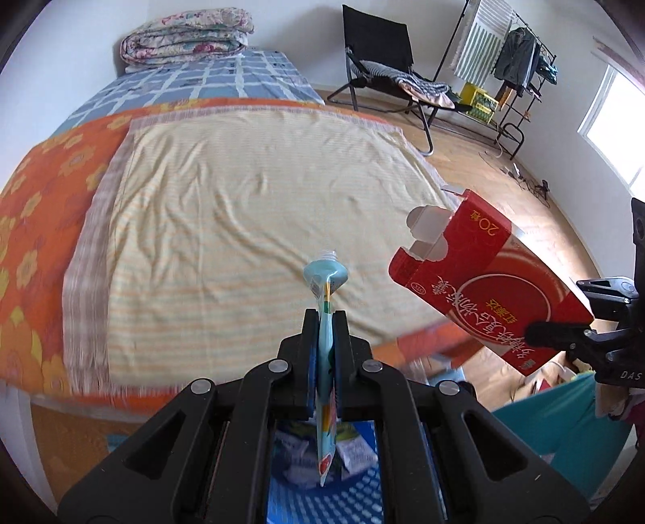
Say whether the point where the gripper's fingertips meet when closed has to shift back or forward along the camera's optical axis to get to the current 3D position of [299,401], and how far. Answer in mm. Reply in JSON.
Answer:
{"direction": "back", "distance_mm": 64}

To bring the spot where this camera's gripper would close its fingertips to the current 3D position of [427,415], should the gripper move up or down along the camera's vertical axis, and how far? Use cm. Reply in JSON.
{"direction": "down", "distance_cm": 1.7}

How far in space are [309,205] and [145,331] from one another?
245 millimetres

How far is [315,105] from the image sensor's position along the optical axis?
60.5 cm

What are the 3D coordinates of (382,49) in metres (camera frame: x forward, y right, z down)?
(1.209, 0.394, -1.371)

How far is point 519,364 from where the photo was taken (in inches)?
5.15

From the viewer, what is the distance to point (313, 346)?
91 millimetres

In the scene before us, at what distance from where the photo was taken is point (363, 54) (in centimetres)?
118.3

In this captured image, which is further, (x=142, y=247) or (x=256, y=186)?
(x=256, y=186)

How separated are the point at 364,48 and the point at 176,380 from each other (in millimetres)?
1796

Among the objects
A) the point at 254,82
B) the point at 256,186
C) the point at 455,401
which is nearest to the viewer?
the point at 455,401

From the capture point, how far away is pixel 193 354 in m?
0.185

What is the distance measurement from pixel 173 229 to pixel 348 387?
26.0 centimetres

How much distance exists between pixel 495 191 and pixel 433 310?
1.564 m

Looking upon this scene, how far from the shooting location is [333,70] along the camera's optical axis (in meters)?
1.543

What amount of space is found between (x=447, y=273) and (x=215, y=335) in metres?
0.195

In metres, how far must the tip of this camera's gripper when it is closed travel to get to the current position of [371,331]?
0.130

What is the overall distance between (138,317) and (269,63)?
4.209ft

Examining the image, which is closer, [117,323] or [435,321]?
[117,323]

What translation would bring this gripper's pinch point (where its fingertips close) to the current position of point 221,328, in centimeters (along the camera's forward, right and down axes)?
(7.5, -9.2, 3.3)

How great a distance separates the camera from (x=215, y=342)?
198 millimetres

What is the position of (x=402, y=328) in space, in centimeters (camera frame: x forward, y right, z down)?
(25.4, 8.6, 8.1)

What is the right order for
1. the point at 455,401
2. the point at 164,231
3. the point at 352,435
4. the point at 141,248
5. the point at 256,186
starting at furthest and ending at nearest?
1. the point at 352,435
2. the point at 256,186
3. the point at 164,231
4. the point at 141,248
5. the point at 455,401

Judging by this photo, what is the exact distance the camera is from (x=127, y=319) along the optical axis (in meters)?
0.176

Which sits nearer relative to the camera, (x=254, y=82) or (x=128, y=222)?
(x=128, y=222)

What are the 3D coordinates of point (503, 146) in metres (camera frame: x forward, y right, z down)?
(2.175, 2.146, -1.281)

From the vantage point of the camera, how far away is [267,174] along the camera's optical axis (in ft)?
1.107
